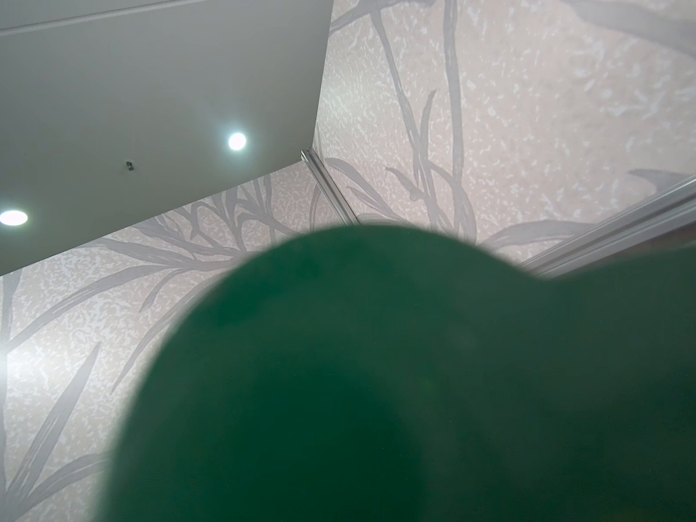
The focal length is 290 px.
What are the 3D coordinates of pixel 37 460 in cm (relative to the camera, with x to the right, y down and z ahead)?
(-57.9, 34.5, 51.3)

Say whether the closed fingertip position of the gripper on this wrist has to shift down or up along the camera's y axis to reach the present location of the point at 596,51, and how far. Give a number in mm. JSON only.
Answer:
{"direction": "up", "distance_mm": 237}

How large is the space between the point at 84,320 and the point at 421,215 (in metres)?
0.741

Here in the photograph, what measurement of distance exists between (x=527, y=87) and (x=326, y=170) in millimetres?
551

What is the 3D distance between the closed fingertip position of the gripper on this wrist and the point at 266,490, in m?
0.034

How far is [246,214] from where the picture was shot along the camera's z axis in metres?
0.770

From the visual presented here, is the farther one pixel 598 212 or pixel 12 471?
pixel 12 471

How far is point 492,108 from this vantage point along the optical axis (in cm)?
39.2

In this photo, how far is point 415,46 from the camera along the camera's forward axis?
1.464 ft

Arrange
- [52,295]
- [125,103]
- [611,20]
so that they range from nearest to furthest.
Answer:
[611,20]
[52,295]
[125,103]

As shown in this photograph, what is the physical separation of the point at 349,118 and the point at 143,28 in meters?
0.971

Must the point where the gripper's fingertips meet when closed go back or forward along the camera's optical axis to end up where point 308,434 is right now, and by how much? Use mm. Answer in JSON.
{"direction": "back", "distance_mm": 25}

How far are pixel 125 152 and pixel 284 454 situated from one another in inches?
67.36

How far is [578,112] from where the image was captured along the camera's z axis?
32.1cm

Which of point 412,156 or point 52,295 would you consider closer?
point 412,156

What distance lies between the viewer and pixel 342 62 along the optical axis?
1.938 feet

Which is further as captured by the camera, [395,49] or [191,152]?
[191,152]

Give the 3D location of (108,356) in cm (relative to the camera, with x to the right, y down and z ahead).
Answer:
(-50.6, 18.7, 59.2)

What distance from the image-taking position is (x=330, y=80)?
0.647 meters

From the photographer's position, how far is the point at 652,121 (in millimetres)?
280

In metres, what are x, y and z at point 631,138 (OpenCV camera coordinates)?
(0.271, -0.110, 0.295)

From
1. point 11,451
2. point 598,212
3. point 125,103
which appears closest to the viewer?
point 598,212

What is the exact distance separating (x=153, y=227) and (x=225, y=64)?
922 mm

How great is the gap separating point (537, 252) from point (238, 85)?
57.82 inches

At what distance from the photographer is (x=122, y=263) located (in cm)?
65.8

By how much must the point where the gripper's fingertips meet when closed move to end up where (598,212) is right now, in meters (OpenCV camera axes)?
(0.283, -0.101, 0.248)

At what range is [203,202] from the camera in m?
0.752
